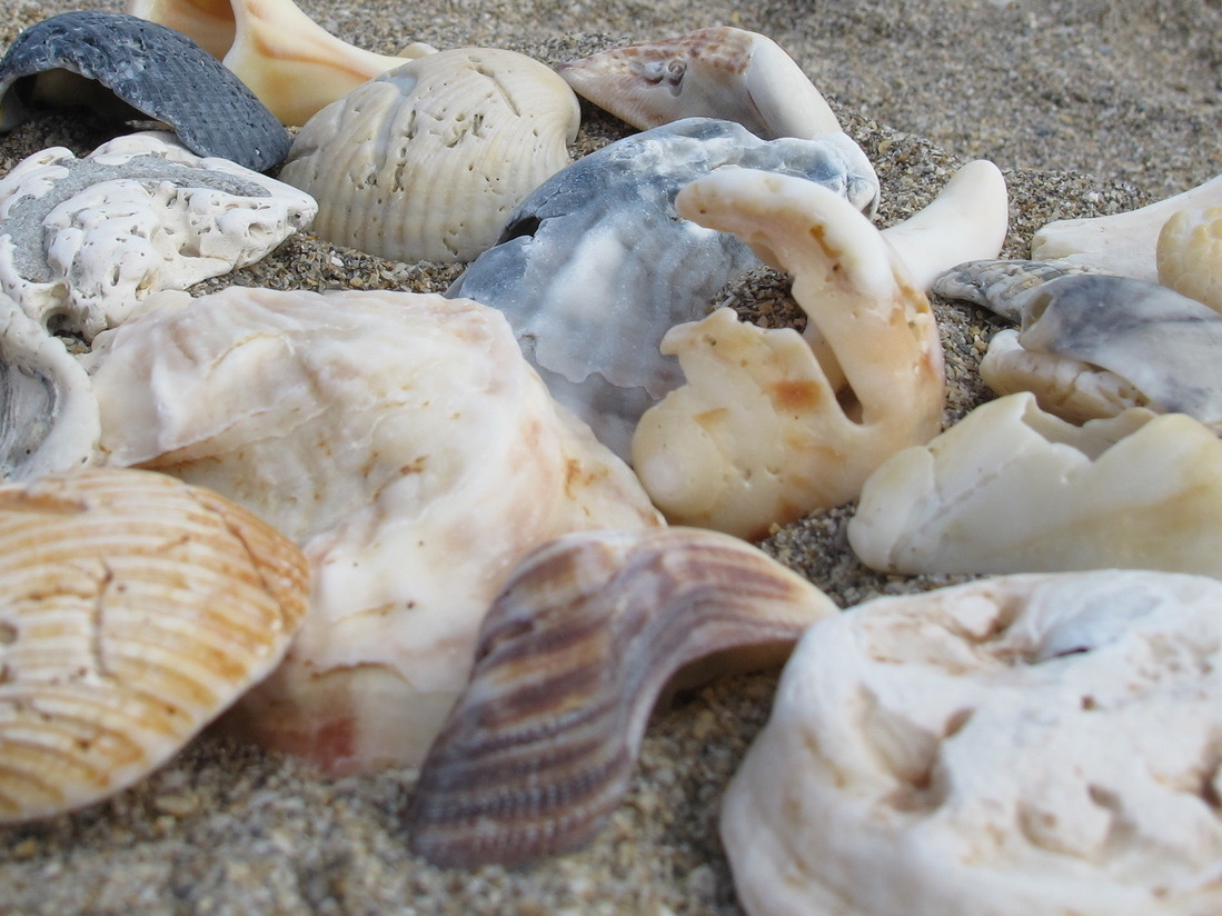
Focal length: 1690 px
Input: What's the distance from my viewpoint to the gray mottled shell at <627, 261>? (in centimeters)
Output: 20.3 cm
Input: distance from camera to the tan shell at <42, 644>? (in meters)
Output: 0.139 m
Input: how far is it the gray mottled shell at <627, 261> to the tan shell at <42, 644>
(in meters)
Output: 0.090 m
